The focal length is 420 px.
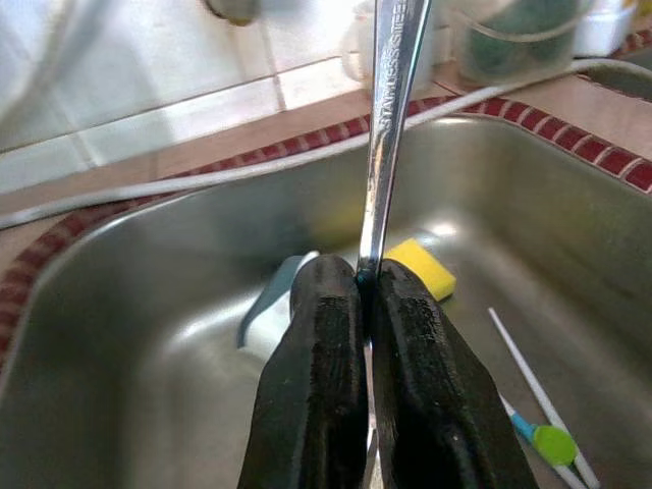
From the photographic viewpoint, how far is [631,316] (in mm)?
286

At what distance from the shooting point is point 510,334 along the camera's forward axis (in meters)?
0.356

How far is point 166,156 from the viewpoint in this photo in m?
0.378

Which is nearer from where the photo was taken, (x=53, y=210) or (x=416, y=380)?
(x=416, y=380)

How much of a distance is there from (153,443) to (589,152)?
39.5cm

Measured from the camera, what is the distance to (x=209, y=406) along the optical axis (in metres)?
0.356

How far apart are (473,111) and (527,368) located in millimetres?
223

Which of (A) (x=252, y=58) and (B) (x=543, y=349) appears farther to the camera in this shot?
(A) (x=252, y=58)

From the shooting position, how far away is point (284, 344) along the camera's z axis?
7.0 cm

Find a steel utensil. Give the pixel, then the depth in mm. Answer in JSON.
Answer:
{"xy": [394, 113], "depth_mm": 81}

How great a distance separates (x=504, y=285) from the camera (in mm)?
386

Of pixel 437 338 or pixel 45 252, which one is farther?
pixel 45 252

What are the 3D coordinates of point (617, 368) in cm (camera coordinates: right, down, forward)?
(21.8, 9.2, 30.3)

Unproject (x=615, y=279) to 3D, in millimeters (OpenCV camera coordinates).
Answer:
(206, 25, 288)

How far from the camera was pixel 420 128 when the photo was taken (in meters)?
0.365

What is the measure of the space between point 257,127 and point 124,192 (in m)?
0.137

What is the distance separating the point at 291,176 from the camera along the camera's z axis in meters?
0.355

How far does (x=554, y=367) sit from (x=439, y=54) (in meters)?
0.288
